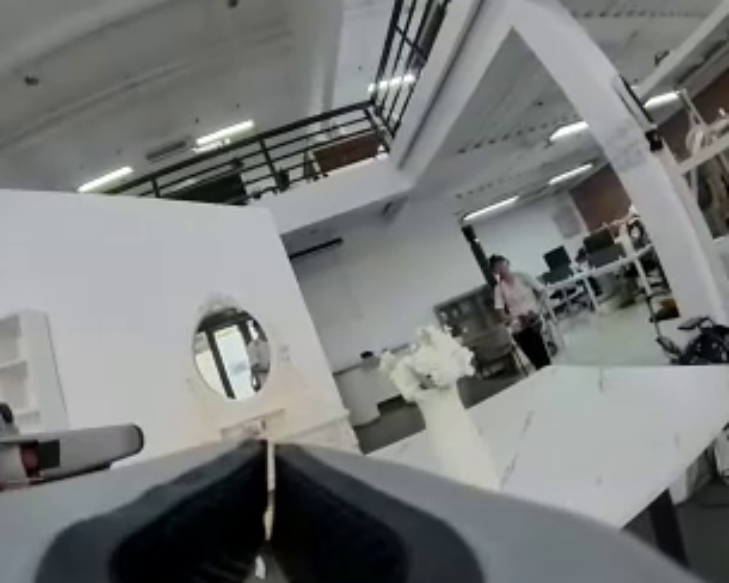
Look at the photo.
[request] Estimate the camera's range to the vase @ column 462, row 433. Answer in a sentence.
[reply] The distance from the camera to the vase @ column 462, row 433 is 56.9 cm.
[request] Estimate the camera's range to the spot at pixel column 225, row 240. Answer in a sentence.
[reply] The distance from the camera to the spot at pixel column 225, row 240 is 219.8 cm.
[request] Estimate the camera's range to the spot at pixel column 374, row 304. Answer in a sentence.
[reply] The distance from the camera to the spot at pixel column 374, row 304 is 509.0 cm.
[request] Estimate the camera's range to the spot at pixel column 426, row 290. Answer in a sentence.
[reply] The distance from the camera to the spot at pixel column 426, row 290 is 532.3 cm.
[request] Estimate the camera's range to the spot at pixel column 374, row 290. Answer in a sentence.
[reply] The distance from the camera to the spot at pixel column 374, row 290 is 513.4 cm.
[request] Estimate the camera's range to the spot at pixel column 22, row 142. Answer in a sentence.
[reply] The distance from the camera to the spot at pixel column 22, row 142 is 419.3 cm.
